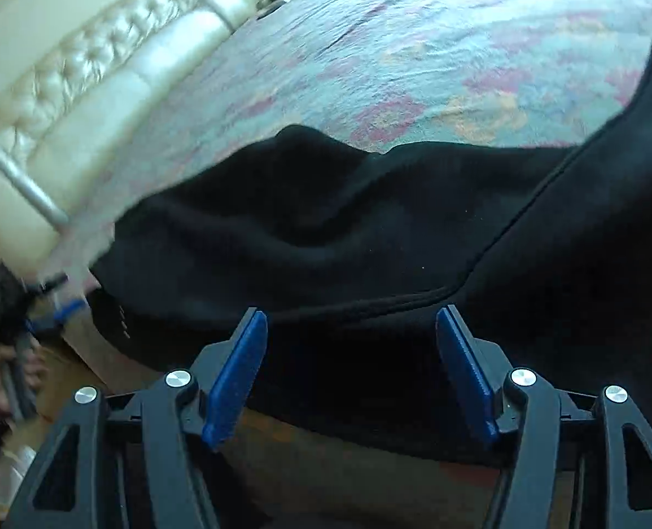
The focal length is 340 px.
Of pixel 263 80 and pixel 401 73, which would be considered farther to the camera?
pixel 263 80

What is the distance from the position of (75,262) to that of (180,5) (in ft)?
4.452

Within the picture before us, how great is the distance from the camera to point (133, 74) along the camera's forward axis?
41.96 inches

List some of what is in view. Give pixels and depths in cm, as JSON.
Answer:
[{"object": "cream headboard", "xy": [94, 91], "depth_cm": 96.1}]

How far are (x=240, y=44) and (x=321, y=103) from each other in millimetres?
1092

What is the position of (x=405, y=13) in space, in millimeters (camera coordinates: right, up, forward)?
(155, 508, 535)

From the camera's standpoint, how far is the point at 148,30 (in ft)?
3.638

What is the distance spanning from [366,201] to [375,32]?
486 millimetres

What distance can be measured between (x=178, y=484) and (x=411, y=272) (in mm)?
185

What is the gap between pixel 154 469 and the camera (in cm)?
5.0

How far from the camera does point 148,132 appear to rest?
1.068m

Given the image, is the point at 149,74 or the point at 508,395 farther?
the point at 149,74

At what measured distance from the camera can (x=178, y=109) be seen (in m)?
0.995

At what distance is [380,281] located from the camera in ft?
0.716

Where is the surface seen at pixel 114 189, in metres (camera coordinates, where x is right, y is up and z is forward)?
(-0.647, 0.208, 0.865)

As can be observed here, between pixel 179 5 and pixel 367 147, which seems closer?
pixel 367 147

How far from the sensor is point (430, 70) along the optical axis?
14.33 inches

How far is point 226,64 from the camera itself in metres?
1.038
